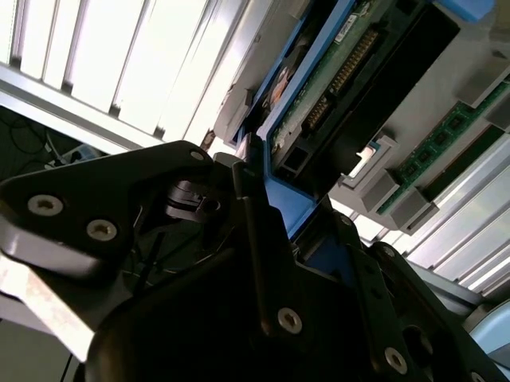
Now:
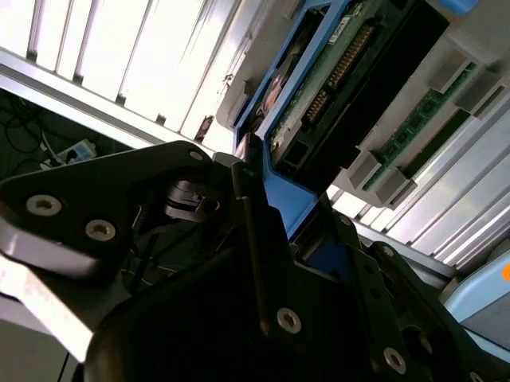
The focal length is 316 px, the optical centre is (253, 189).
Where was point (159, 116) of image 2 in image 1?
[157, 129]
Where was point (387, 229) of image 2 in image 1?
[408, 253]
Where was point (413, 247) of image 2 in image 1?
[435, 272]
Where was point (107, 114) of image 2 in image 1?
[99, 126]
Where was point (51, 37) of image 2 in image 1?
[36, 41]
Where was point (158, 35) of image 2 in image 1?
[155, 40]
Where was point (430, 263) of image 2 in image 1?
[454, 289]
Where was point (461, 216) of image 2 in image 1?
[491, 241]
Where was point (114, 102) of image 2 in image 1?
[107, 113]
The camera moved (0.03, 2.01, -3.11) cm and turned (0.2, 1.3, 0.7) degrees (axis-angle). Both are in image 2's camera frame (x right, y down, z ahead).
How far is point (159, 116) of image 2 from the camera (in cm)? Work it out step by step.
Same point in image 1: (157, 129)
Lens distortion: small
Without the rotation = (157, 129) rotated by (-0.2, -1.3, -0.7) degrees = (148, 131)
Disparity in y = 131 - 116 = 15 px
Pixels from centre = 131 - 189 = -58 px
Depth = (focal length × move down - pixels from centre × move ahead) / disparity = (316 × 2.01 - (-58) × (-3.11)) / 15 = (635.16 - 180.38) / 15 = 454.78 / 15 = 30.3 cm
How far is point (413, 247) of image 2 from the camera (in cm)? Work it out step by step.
Same point in image 1: (435, 272)
Lens distortion: small
Without the rotation = (435, 272) rotated by (-0.2, -1.3, -0.7) degrees = (427, 270)
Disparity in y = 270 - 247 = 23 px
Pixels from centre = 270 - 189 = 81 px
Depth = (focal length × move down - pixels from centre × move ahead) / disparity = (316 × 2.01 - 81 × (-3.11)) / 23 = (635.16 - (-251.91)) / 23 = 887.07 / 23 = 38.6 cm
